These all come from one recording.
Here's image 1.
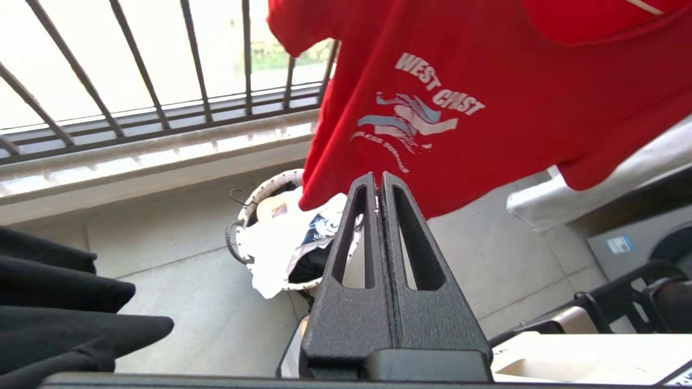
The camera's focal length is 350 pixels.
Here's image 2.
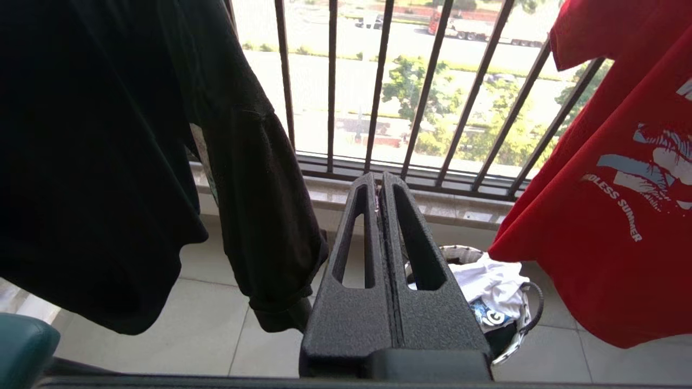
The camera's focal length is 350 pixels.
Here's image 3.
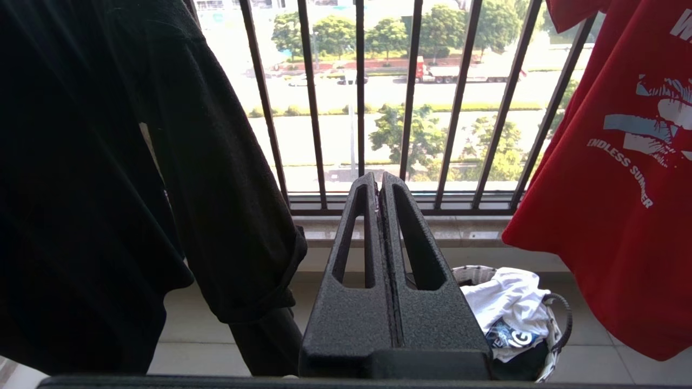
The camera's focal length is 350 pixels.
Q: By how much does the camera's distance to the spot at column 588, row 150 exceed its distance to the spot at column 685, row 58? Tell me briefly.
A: Approximately 9.4 centimeters.
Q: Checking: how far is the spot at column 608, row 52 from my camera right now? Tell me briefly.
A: It's 40.0 centimeters away.
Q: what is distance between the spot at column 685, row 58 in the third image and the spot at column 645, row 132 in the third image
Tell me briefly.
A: Roughly 8.3 centimeters in a straight line.
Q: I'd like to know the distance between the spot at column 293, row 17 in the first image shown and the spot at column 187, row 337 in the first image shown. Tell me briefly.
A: My estimate is 117.6 centimeters.
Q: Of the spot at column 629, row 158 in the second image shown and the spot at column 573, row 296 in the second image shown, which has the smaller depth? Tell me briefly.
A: Pretty sure it's the spot at column 629, row 158 in the second image shown.
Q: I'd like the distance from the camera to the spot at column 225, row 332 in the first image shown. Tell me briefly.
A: The spot at column 225, row 332 in the first image shown sits about 122.7 centimeters away.
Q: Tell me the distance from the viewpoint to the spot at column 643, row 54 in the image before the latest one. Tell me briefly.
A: Looks like 38.1 centimeters.
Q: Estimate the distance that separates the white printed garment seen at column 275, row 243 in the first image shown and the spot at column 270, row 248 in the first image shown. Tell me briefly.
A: They're about 2.2 centimeters apart.
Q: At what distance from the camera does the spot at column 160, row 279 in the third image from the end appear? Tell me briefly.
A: Around 122.9 centimeters.
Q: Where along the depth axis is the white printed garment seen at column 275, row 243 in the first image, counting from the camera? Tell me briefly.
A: Roughly 103.9 centimeters.
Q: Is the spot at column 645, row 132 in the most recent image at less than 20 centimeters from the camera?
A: no
